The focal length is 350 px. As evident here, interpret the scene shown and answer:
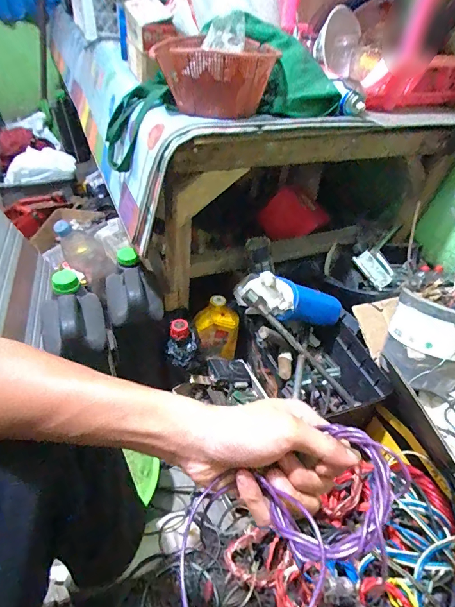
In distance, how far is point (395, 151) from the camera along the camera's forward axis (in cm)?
77.7

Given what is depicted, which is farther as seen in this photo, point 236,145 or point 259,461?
point 236,145

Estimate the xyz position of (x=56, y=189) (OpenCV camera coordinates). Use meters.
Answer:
(-0.695, -0.463, 1.444)

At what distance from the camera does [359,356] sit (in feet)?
2.695

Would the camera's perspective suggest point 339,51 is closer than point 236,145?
No

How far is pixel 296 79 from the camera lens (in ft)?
2.107

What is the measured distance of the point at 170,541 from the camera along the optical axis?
602 mm

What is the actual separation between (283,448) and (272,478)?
2.9 cm

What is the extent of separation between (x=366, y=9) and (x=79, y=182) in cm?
113.9

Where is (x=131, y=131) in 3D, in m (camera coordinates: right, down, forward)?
(-0.181, -0.321, 0.665)

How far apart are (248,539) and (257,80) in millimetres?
764

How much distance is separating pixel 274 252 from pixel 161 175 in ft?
1.350

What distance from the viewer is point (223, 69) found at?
1.810 ft

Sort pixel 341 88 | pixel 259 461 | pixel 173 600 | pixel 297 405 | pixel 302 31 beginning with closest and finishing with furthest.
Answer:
pixel 259 461, pixel 297 405, pixel 173 600, pixel 341 88, pixel 302 31

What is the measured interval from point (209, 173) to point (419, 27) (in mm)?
454

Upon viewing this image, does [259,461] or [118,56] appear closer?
[259,461]

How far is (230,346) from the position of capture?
3.082ft

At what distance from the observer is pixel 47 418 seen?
0.872 ft

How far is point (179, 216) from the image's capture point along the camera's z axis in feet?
2.115

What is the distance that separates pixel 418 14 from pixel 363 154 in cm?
23.6

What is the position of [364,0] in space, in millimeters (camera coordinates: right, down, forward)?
(308, -681, 799)

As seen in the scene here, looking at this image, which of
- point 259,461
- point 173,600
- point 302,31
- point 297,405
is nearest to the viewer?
point 259,461

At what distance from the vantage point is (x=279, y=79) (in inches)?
25.37
